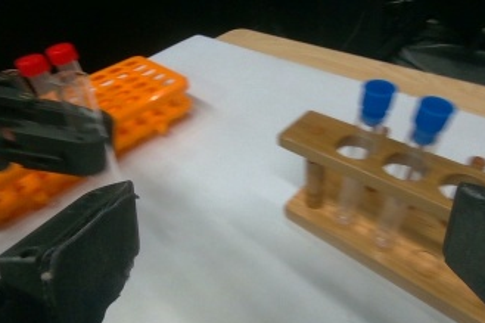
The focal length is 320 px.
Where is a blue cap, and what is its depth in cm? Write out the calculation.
Position in the image: (434, 112)
Edges: (416, 141), (441, 98)
Span in pixels = √((441 - 416)² + (141 - 98)²) = 50 px
Real span ≈ 2.2 cm
Depth = focal length · real span / span in pixels = 320 · 2.2 / 50 = 14.1 cm
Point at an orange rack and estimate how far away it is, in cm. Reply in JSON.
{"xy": [139, 89], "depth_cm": 35.8}
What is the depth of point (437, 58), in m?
1.660
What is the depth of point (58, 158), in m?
0.156
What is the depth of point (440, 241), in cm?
21.4
